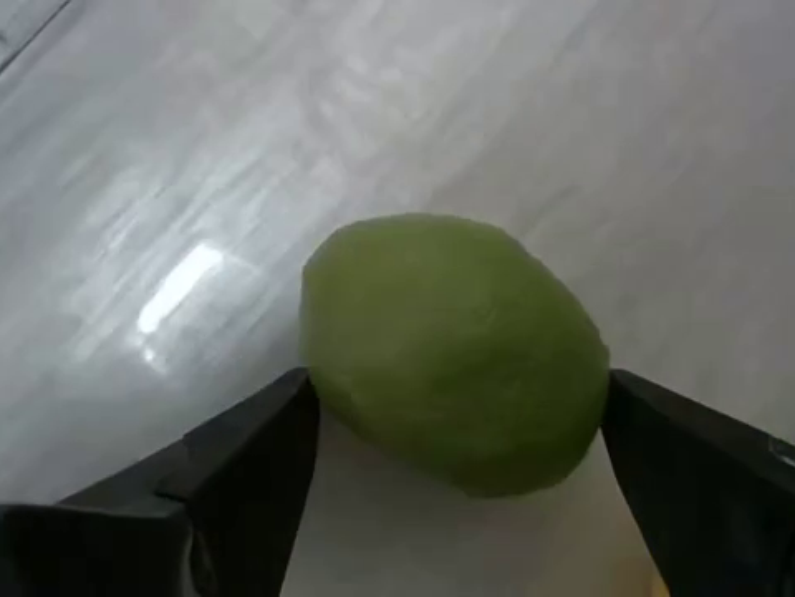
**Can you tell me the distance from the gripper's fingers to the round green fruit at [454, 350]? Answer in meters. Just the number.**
0.030

